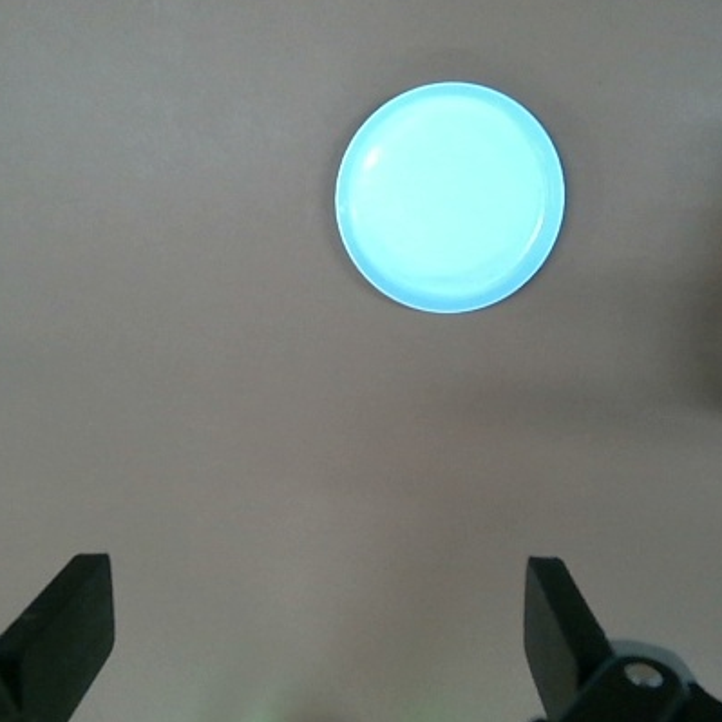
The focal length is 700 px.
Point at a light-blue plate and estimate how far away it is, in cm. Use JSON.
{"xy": [451, 183], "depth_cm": 58.4}
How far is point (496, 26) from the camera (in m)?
0.563
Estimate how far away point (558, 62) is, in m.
0.565
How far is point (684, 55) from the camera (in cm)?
55.7
